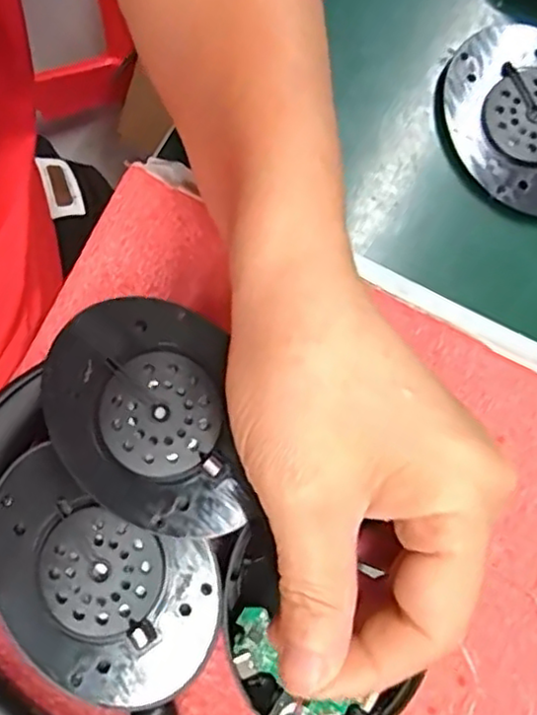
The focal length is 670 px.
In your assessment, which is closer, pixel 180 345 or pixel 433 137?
pixel 180 345

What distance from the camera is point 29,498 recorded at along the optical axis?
0.222 m

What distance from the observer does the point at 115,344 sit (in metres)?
0.226

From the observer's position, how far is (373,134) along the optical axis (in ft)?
0.975

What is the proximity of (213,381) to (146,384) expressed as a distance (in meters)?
0.023

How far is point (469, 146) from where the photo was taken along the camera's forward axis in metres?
0.299

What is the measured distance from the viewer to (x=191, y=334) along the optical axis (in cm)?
23.0

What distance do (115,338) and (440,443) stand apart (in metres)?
0.112

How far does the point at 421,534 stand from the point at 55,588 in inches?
4.73

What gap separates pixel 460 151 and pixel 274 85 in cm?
12.3

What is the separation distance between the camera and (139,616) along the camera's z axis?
0.221 m

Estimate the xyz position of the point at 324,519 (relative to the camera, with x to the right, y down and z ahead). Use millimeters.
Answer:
(12, 40, 172)

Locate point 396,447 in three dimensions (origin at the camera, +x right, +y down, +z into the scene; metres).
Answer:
(0.029, 0.021, 0.171)

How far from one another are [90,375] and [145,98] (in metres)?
0.646

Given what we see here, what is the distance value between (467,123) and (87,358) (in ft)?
0.630

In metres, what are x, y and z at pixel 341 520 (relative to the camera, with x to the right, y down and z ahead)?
(0.016, 0.040, 0.173)

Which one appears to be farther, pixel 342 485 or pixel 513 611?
pixel 513 611

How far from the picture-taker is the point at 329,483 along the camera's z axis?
171 millimetres

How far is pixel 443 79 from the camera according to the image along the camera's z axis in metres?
0.300

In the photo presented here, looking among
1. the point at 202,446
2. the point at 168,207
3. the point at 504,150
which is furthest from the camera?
the point at 504,150

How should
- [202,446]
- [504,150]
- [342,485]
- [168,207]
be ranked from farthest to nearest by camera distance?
[504,150]
[168,207]
[202,446]
[342,485]

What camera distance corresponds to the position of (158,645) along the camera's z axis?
0.223 metres

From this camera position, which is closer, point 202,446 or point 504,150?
point 202,446
